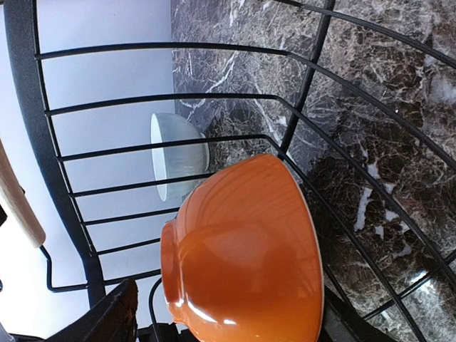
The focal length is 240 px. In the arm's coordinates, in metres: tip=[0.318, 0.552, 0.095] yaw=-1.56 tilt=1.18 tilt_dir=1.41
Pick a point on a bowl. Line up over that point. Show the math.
Bowl: pixel (243, 273)
Going straight down, the gripper lands at: (347, 246)
Offset right in the picture ~ 0.015 m (as if seen from straight overhead; perspective puts the point's pixel left of the landing spot)
Offset up in the picture ~ 0.024 m (as if seen from straight overhead; perspective puts the point's pixel below the landing spot)
Picture right, in the arm's axes = (cos(yaw), sin(yaw)) = (cos(-1.56), sin(-1.56)) = (0.011, -1.000)
Picture up, in the arm's axes = (-sin(yaw), cos(yaw)) = (1.000, 0.011)
Move = offset right * picture right + offset up * picture up = 0.015 * (0.011, -1.000) + 0.024 * (1.000, 0.011) = (0.024, -0.015) m
New position = tip + move = (0.318, 0.552) + (0.024, -0.015) = (0.342, 0.537) m
Distance to move = sqrt(0.024**2 + (-0.015)**2) = 0.028 m
Lined up already (within 0.02 m)? 0.028 >= 0.02, so no
